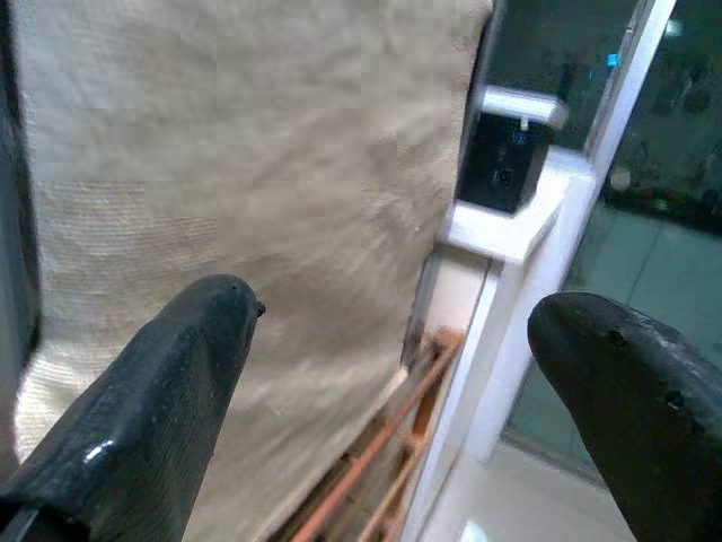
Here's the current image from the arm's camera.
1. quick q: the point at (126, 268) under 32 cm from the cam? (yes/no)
yes
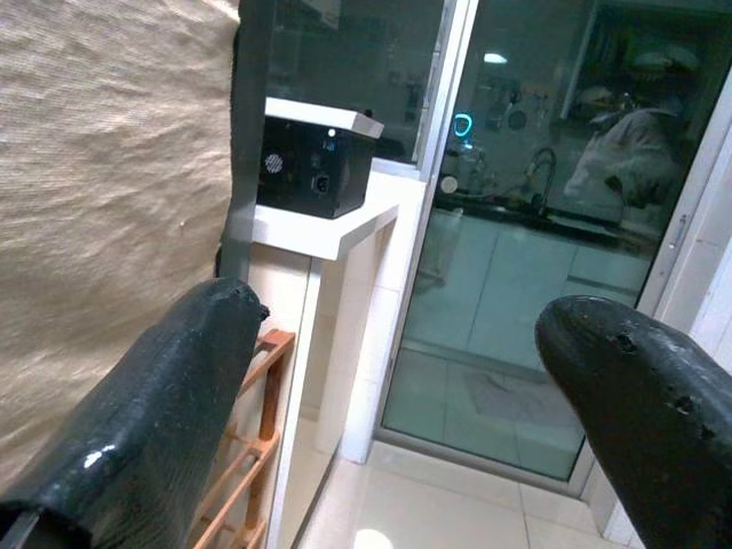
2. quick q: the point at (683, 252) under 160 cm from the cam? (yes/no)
yes
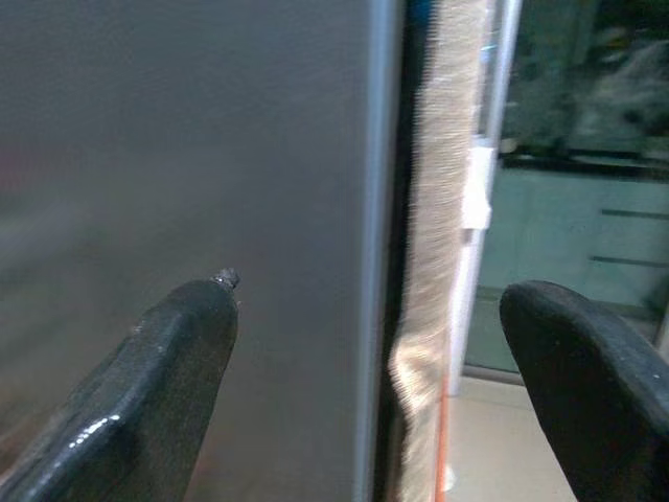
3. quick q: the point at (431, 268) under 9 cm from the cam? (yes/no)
no
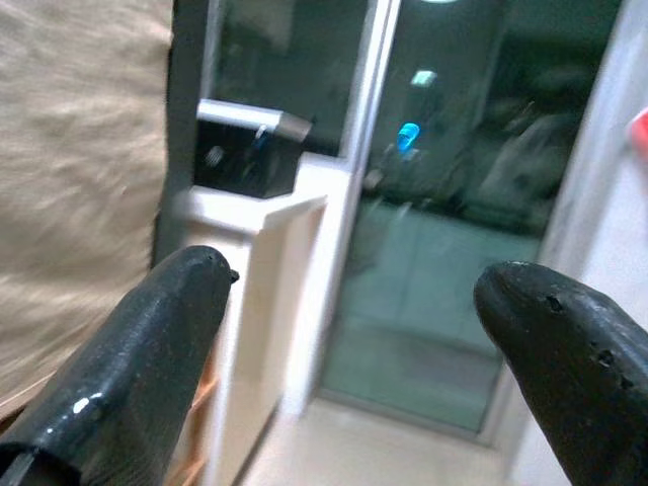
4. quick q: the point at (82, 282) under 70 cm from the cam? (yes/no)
yes
